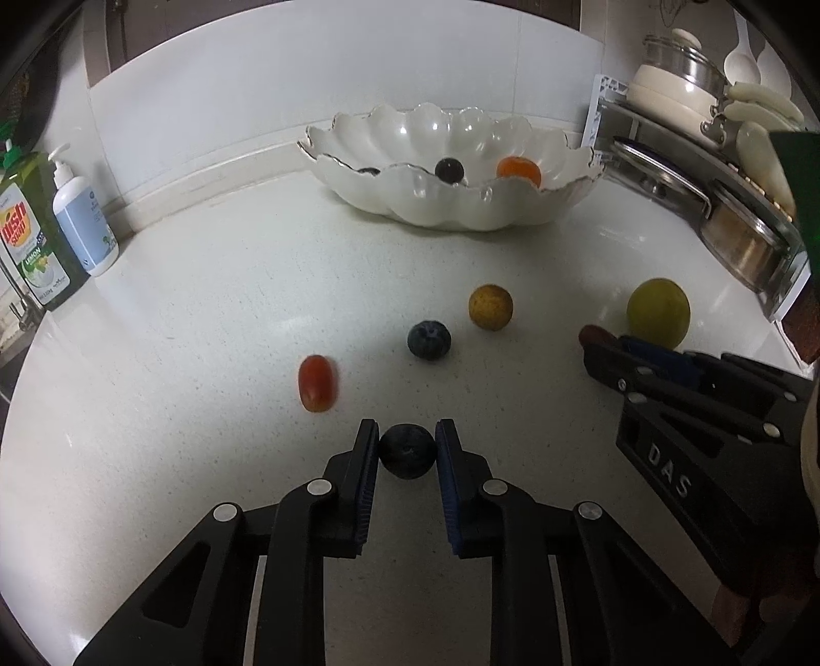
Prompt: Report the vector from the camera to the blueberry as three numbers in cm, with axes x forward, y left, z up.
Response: (11.1, 0.0, -3.8)

